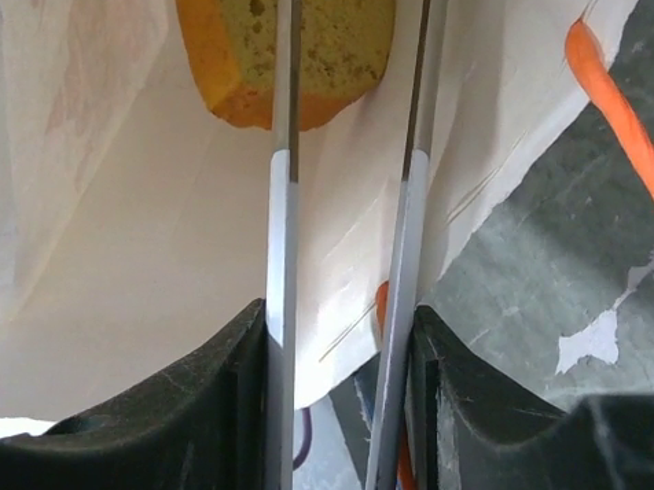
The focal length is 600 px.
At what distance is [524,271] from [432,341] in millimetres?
135

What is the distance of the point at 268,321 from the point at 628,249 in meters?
0.12

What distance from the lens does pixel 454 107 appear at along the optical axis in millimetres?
135

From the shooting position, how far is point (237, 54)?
13.9 centimetres

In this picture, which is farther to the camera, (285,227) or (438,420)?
(285,227)

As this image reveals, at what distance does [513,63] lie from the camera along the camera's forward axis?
0.428 feet

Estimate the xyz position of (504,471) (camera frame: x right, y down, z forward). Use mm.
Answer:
(15, 19, 48)

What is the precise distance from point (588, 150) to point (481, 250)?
0.245 ft

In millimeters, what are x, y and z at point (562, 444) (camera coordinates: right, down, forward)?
(16, 14, 40)

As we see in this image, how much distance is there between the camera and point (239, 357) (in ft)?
0.35

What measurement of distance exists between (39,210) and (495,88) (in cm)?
14.5

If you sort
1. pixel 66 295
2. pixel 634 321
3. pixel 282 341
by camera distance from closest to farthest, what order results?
pixel 282 341 → pixel 634 321 → pixel 66 295

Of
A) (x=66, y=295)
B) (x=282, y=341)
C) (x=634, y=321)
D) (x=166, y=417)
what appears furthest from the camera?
(x=66, y=295)

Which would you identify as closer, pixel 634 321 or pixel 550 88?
pixel 550 88

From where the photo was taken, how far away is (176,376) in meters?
0.10

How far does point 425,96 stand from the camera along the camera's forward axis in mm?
131

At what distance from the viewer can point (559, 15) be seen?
0.409 ft

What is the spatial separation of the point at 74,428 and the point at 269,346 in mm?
55

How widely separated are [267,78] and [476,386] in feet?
0.29

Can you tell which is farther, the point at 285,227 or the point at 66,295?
the point at 66,295

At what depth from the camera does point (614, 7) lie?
0.12 metres

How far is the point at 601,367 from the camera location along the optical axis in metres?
0.20

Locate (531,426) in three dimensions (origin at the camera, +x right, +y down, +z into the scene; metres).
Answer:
(0.025, 0.022, 0.070)
